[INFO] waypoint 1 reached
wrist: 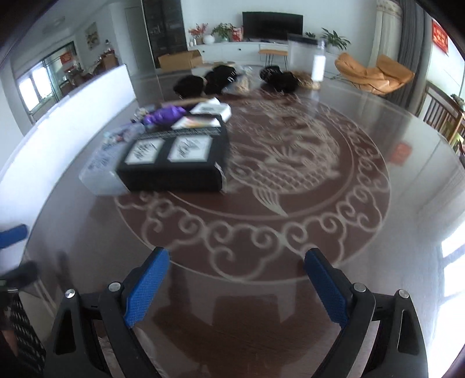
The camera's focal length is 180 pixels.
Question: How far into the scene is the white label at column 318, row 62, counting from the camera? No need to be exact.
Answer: ~10 inches

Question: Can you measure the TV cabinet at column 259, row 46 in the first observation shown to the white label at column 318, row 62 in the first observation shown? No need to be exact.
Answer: ~97 inches

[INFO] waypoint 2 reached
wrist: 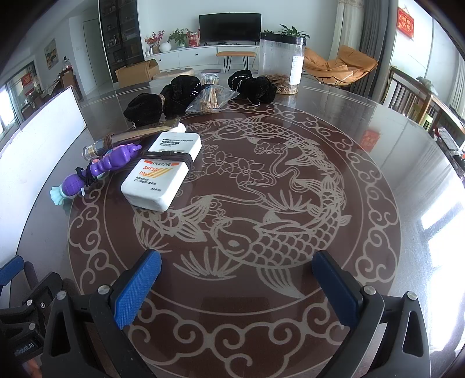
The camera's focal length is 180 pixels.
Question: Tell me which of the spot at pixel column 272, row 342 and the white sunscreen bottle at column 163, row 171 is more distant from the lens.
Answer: The white sunscreen bottle at column 163, row 171

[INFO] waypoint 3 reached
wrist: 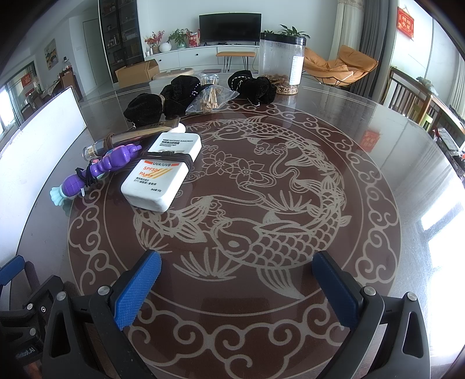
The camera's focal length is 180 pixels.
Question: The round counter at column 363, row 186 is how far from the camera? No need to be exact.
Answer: ~6 inches

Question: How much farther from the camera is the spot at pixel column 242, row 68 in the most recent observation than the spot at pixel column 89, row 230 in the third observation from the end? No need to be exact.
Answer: 73 inches

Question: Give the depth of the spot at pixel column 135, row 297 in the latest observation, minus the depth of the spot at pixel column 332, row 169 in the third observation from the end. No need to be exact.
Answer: -4 inches

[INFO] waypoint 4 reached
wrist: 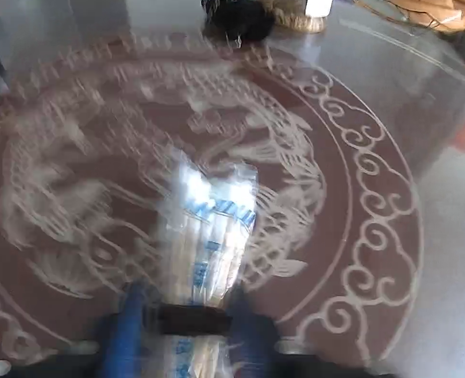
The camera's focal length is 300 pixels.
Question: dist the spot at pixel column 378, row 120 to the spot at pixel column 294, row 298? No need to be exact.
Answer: ~6 inches

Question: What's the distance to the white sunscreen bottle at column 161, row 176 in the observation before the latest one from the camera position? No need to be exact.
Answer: ~5 inches

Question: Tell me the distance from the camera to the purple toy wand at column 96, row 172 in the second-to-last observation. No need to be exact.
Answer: ~5 inches

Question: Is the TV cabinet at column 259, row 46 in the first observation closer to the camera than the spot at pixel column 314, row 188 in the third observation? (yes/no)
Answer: No

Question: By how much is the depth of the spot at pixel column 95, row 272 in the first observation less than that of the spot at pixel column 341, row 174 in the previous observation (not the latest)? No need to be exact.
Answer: 2 inches

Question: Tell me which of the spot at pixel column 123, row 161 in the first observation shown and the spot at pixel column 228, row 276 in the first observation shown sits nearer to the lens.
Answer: The spot at pixel column 228, row 276 in the first observation shown

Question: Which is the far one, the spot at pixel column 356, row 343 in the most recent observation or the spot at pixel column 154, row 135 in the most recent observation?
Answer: The spot at pixel column 154, row 135 in the most recent observation

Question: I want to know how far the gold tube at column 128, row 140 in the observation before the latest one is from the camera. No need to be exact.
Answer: ~7 inches

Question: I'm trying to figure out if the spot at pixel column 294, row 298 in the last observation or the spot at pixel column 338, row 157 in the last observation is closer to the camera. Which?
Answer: The spot at pixel column 294, row 298 in the last observation

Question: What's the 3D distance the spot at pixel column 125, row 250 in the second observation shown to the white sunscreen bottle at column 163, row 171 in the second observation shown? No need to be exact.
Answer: ~3 inches

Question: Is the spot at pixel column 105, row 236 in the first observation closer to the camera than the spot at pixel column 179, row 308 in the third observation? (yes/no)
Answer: No

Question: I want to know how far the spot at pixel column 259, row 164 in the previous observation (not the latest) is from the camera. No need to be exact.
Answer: ~6 inches

